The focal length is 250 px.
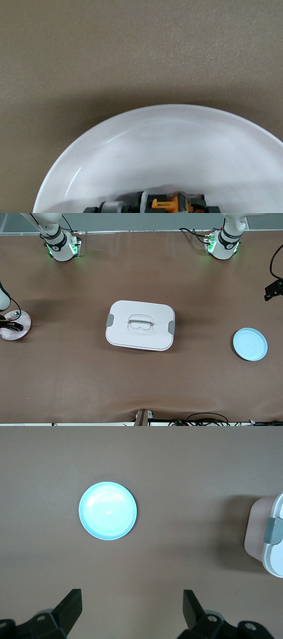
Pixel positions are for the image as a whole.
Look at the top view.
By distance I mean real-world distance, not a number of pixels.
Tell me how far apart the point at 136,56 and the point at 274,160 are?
107mm

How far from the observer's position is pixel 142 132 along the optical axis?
156mm

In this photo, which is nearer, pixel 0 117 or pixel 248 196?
pixel 248 196

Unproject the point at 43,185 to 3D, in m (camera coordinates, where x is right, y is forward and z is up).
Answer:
(-0.059, 0.154, -0.047)

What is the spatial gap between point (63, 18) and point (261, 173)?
156 mm

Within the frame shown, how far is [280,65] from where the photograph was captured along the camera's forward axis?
0.146 m

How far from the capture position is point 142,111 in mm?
144

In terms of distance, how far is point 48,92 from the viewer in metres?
0.170

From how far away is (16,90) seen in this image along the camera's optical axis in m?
0.173

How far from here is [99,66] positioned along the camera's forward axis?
0.163 meters

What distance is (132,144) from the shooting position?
15.8cm

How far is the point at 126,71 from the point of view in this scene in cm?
16.1

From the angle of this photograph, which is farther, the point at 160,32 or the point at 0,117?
the point at 0,117

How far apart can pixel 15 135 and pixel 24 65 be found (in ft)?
0.155

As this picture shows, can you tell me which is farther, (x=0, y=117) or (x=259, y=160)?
(x=0, y=117)

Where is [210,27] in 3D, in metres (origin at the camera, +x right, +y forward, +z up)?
(0.042, 0.150, 0.047)

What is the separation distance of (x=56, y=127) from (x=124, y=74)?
57mm

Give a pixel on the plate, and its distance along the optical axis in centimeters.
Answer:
(219, 144), 15.0 centimeters
